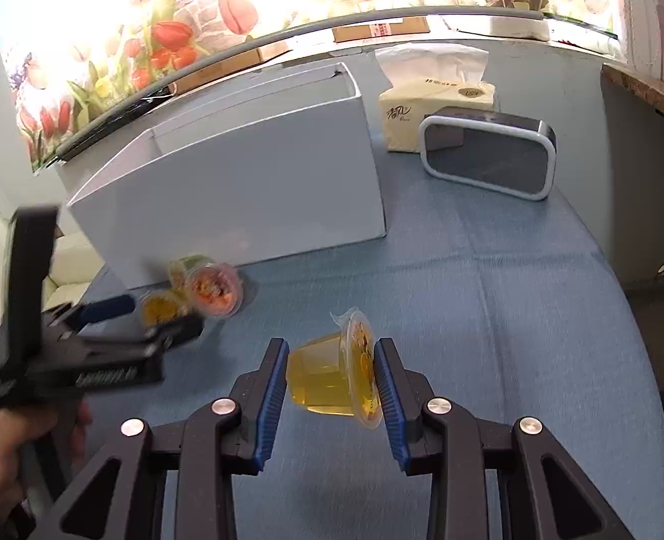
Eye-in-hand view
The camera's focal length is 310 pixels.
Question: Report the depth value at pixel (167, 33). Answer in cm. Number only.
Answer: 37.7

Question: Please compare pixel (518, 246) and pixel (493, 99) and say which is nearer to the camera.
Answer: pixel (518, 246)

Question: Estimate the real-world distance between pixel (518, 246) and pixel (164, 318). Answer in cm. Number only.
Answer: 28.7

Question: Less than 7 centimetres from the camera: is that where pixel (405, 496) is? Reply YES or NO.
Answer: NO

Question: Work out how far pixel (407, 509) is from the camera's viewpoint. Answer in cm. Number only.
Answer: 11.6

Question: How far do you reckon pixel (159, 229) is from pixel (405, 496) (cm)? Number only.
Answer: 26.8

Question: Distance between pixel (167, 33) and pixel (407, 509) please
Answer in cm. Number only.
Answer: 69.2

